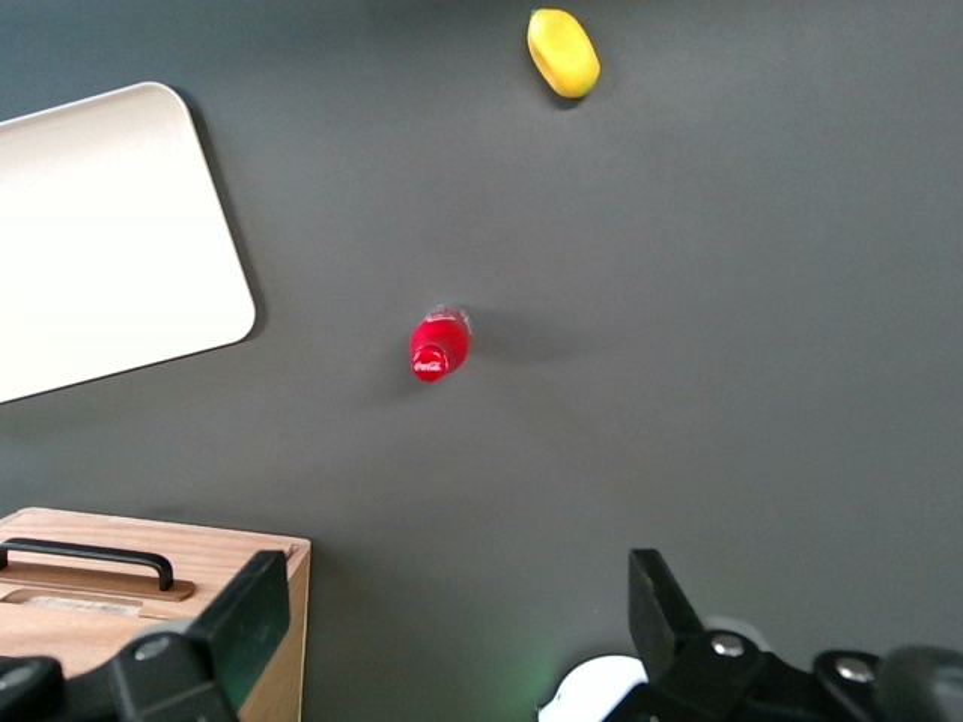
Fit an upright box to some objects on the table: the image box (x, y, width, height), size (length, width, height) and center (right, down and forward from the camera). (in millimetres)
1. red Coca-Cola bottle: [409, 305, 62, 77], [47, 43, 143], [-36, -21, 538] mm

